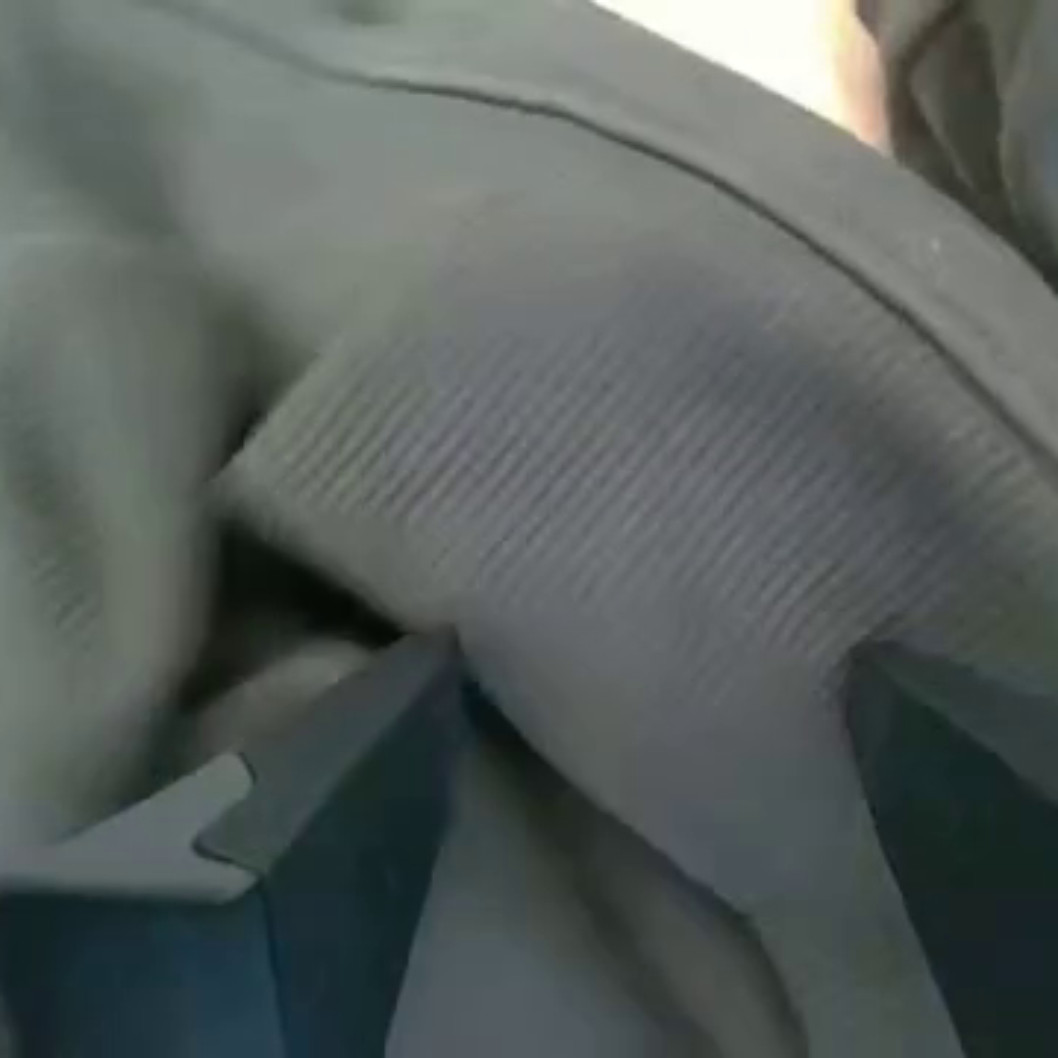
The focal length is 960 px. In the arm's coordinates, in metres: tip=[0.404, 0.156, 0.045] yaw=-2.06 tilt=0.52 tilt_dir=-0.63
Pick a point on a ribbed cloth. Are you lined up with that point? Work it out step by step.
Ribbed cloth: at (662, 530)
Spot straight below the gripper: (666, 694)
Offset right in the image ≈ -0.001 m
Offset up in the image ≈ 0.017 m
Image right, in the arm's axes = (cos(yaw), sin(yaw)) = (cos(-2.06), sin(-2.06)) = (-0.470, -0.883)
Image up, in the arm's axes = (-sin(yaw), cos(yaw)) = (0.883, -0.470)
Move = offset right × image right + offset up × image up = -0.001 × (-0.470, -0.883) + 0.017 × (0.883, -0.470) = (0.015, -0.007) m
Target = tip + move = (0.404, 0.156) + (0.015, -0.007) = (0.419, 0.149) m
Distance to move = √(0.015² + (-0.007)²) = 0.017 m
Lined up (within 0.02 m)? 0.017 < 0.02, so yes
